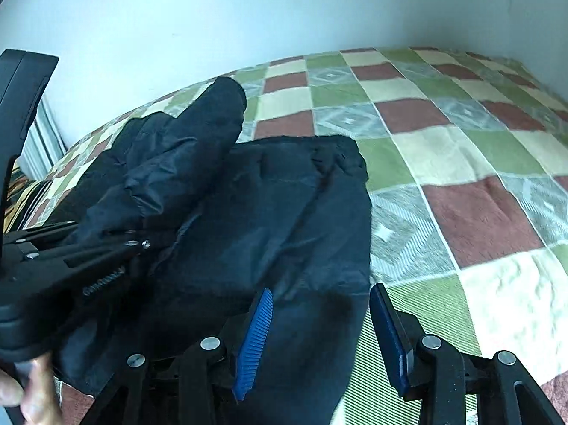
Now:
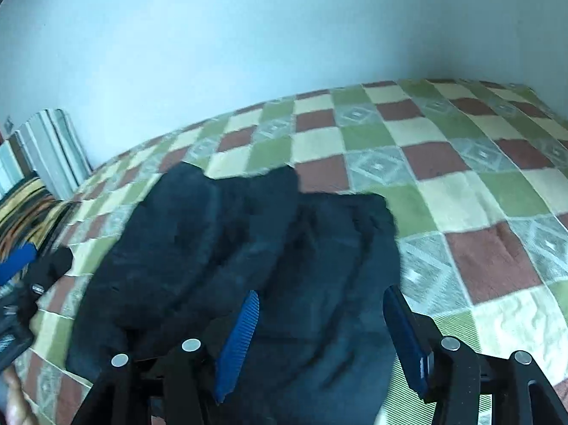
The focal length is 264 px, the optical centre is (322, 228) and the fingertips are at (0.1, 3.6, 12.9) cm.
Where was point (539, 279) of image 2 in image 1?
[539, 241]
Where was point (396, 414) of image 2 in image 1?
[360, 410]
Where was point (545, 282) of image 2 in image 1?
[547, 245]
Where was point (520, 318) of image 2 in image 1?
[520, 285]
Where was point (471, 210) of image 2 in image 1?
[454, 163]
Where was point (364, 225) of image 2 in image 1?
[325, 165]
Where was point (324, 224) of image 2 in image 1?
[274, 165]
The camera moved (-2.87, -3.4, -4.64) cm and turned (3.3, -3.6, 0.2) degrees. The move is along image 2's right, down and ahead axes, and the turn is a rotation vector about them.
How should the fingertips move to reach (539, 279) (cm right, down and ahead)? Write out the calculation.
In image 1: (539, 241)
Lens distortion: too large to triangulate
Depth ≈ 21.0 cm
Right of the camera ≈ 23.6 cm
Down from the camera ≈ 5.5 cm
From the fingertips = (right, down, depth) − fingertips = (23.6, 5.5, 21.0) − (0.1, 3.6, 12.9) = (23.5, 1.9, 8.1) cm
If I closed now, would that point be between the fingertips? no
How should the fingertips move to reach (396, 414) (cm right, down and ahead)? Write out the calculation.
In image 1: (360, 410)
Lens distortion: too large to triangulate
Depth ≈ 16.6 cm
Right of the camera ≈ 6.0 cm
Down from the camera ≈ 14.9 cm
From the fingertips = (right, down, depth) − fingertips = (6.0, 14.9, 16.6) − (0.1, 3.6, 12.9) = (5.9, 11.3, 3.7) cm
If I closed now, would that point be between the fingertips? no
